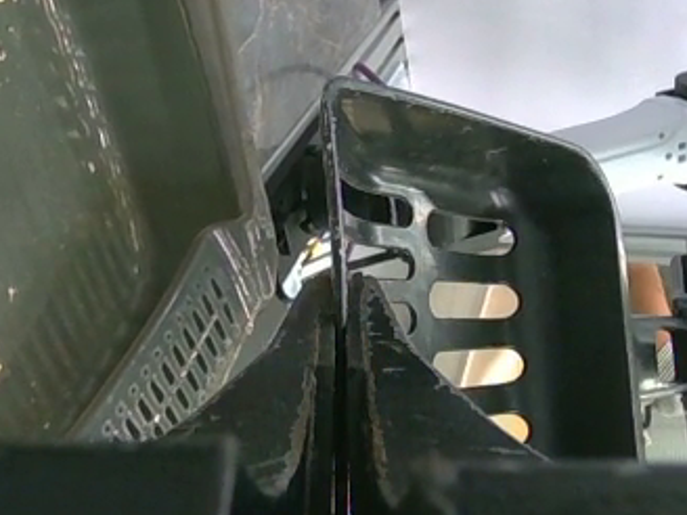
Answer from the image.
* **camera proximity the point at (656, 38) vs the point at (453, 298):** The point at (453, 298).
* **the point at (313, 114) depth value:** 66.5 centimeters.
* **farther from viewpoint the point at (187, 86) vs the point at (449, 199):** The point at (187, 86).
* **dist the point at (313, 114) to the point at (187, 86):** 29.6 centimeters.
* **distance between the point at (449, 199) and the point at (453, 298):** 2.3 centimeters.
* **measured depth of the point at (82, 394):** 40.1 centimeters.
* **lens-to-point at (109, 312) distance:** 42.5 centimeters.
* **distance the point at (109, 312) to the point at (82, 394):** 4.4 centimeters.
